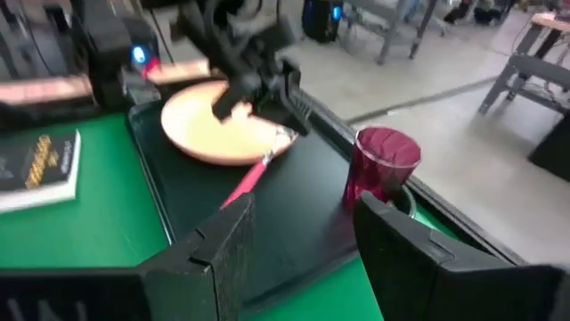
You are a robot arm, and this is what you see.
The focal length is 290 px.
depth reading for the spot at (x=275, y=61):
35cm
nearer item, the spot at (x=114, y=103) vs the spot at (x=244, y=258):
the spot at (x=244, y=258)
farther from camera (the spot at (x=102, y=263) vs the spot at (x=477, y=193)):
the spot at (x=477, y=193)
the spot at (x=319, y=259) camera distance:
36cm
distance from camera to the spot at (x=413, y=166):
36cm
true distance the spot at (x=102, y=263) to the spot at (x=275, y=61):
31cm
